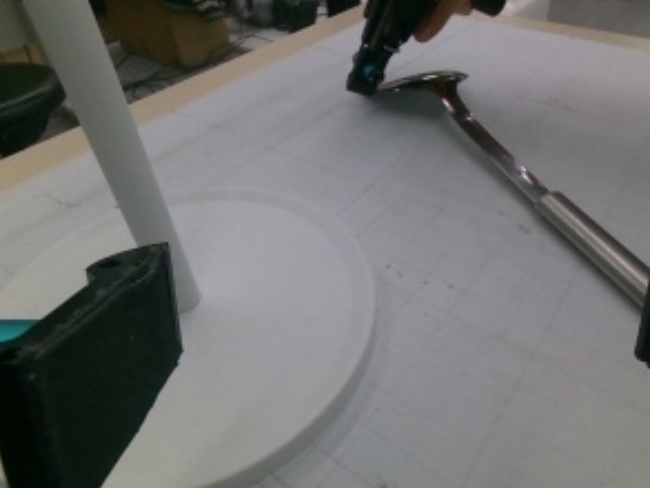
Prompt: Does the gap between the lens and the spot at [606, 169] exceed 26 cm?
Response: yes

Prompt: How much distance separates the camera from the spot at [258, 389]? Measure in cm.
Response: 22.2 cm

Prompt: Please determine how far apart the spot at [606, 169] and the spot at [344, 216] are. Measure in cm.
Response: 20.6 cm

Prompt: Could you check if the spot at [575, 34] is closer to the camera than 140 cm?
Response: yes

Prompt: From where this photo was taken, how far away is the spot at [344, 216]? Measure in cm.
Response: 32.8 cm

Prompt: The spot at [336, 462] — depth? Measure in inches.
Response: 8.1 in

